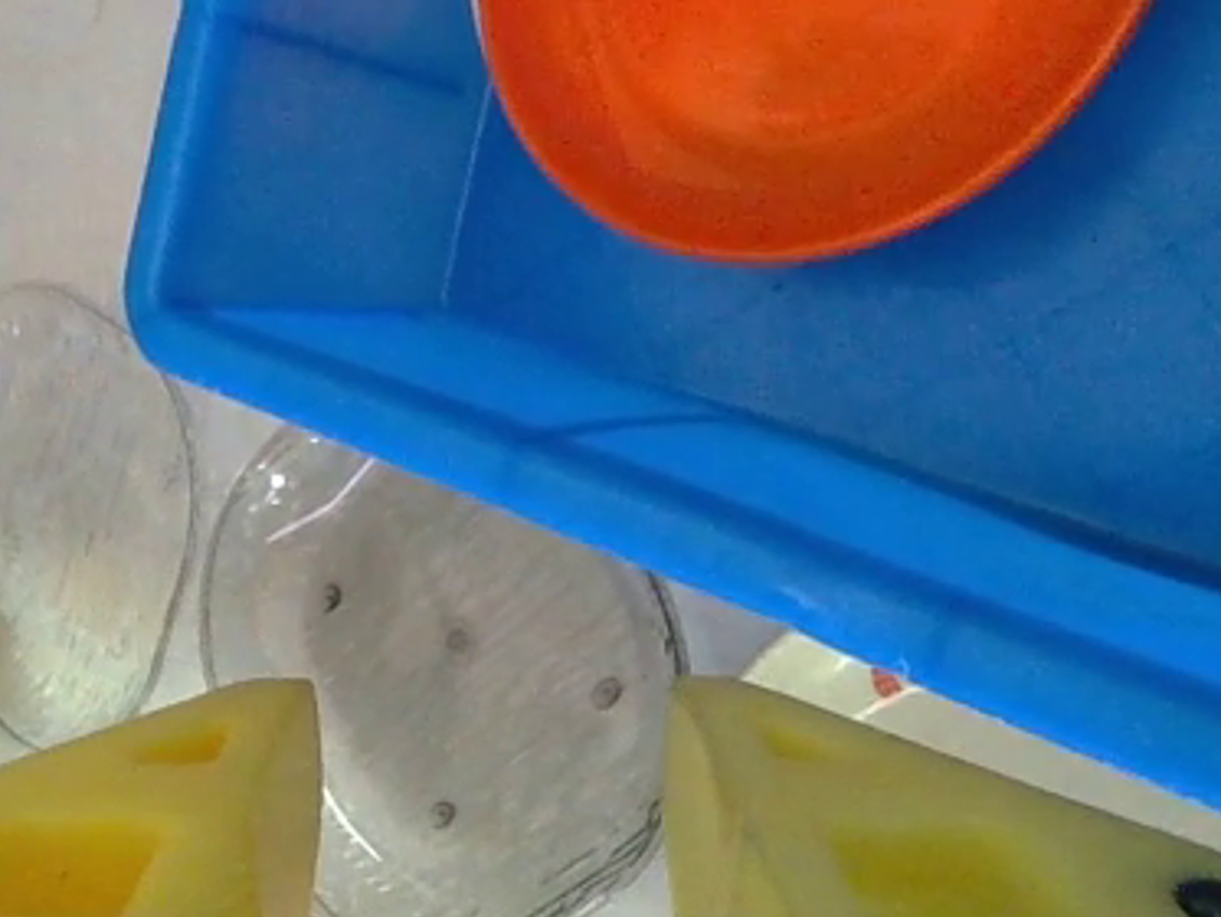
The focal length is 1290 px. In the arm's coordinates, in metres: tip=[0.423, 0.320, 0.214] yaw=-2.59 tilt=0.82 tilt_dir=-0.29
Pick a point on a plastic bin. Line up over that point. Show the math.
Plastic bin: pixel (1124, 460)
Going straight down, the gripper lands at: (921, 597)
Error right in the picture ≈ 0.012 m
Error up in the picture ≈ 0.017 m
Picture right, in the arm's axes = (cos(yaw), sin(yaw)) = (cos(-2.59), sin(-2.59)) = (-0.852, -0.524)
Picture up, in the arm's axes = (-sin(yaw), cos(yaw)) = (0.524, -0.852)
Move = error right × picture right + error up × picture up = 0.012 × (-0.852, -0.524) + 0.017 × (0.524, -0.852) = (-0.001, -0.021) m
Target = tip + move = (0.423, 0.320) + (-0.001, -0.021) = (0.422, 0.299) m
Distance to move = √((-0.001)² + (-0.021)²) = 0.021 m
Already lined up (within 0.02 m)? 0.021 ≥ 0.02, so no
